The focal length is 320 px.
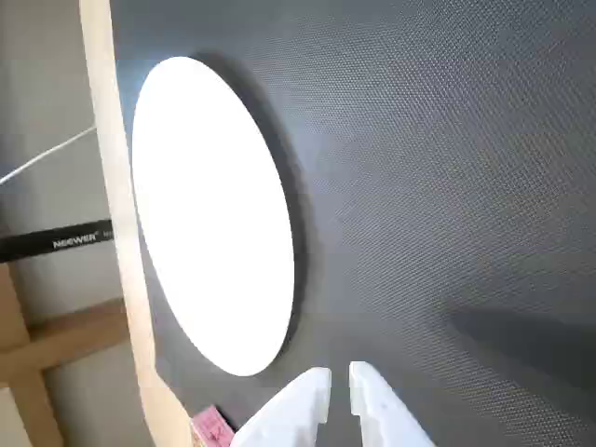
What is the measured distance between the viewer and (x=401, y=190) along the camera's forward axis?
97 mm

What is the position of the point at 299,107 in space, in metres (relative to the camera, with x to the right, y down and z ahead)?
(0.010, -0.050, 0.118)

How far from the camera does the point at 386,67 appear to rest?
0.092 metres

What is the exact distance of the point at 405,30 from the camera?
3.40 inches

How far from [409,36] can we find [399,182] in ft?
0.125

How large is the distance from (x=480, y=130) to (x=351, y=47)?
4.6 cm

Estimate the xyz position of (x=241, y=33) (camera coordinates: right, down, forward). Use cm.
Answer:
(-1.2, -8.5, 13.0)

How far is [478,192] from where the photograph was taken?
0.274 feet

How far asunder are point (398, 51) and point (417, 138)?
2.4 cm

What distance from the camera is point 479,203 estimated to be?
8.4 centimetres

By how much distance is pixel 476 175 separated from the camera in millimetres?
83

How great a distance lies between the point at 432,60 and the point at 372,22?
2.2 cm

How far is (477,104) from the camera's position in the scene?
79 mm

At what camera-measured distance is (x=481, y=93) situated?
0.255 ft

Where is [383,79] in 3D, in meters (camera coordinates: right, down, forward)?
(0.032, -0.048, 0.094)

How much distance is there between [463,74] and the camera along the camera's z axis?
3.13 inches

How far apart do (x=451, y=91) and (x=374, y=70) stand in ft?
0.076
